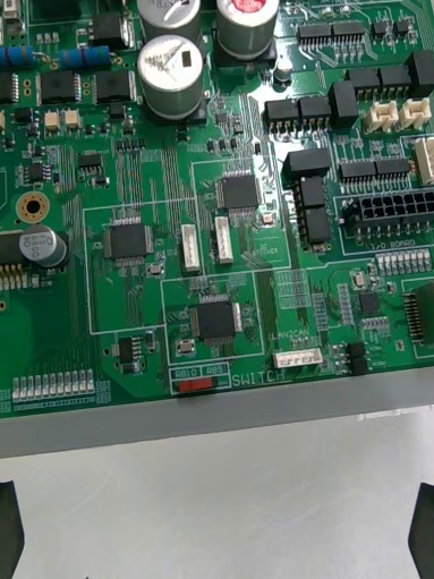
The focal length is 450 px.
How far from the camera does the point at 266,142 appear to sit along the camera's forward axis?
131 millimetres

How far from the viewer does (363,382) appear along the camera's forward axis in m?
0.122

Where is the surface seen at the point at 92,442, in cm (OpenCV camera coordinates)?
(-3.3, 4.0, 11.7)

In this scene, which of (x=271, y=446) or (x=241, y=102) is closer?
(x=241, y=102)

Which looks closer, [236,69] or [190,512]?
[236,69]

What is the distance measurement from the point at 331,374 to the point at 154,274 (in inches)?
2.19

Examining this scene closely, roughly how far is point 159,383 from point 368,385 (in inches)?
2.24

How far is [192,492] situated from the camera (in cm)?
26.5

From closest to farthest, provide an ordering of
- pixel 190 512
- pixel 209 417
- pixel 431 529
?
pixel 431 529 → pixel 209 417 → pixel 190 512

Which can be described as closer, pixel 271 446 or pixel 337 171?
pixel 337 171

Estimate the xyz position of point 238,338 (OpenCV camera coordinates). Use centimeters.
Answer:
(0.6, 1.3, 12.3)

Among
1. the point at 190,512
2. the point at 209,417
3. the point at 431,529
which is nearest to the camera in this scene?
the point at 431,529

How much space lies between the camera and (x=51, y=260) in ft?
0.385

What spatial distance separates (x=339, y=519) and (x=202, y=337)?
0.205 meters

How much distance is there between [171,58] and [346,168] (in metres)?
0.058

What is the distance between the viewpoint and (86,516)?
0.261 m

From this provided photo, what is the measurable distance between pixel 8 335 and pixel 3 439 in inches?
1.06

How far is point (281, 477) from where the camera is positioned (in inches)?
10.56

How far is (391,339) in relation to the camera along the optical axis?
4.86 inches

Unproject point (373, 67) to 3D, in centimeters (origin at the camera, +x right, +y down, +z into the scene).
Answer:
(4.9, -7.0, 13.7)

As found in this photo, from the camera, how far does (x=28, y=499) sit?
0.856 feet

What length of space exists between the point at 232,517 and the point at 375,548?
8.6cm

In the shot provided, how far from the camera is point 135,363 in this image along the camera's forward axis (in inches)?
4.76
